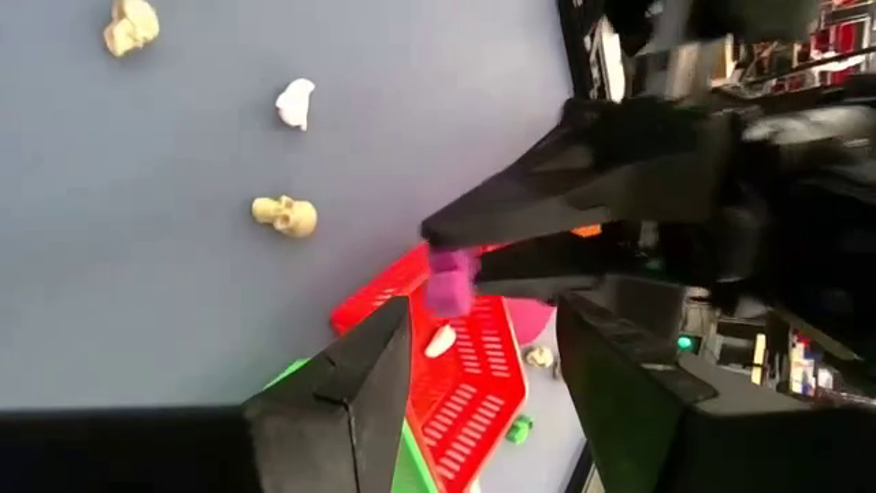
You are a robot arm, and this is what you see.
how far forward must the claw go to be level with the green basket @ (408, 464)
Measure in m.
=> The green basket @ (408, 464): 0.104 meters.
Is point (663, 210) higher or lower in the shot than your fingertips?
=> Point (663, 210) is higher in the shot.
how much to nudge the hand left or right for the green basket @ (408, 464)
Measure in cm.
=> 2.6 centimeters left, more or less.
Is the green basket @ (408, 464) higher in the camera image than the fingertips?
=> No.
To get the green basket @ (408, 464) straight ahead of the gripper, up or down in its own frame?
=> Shift down.
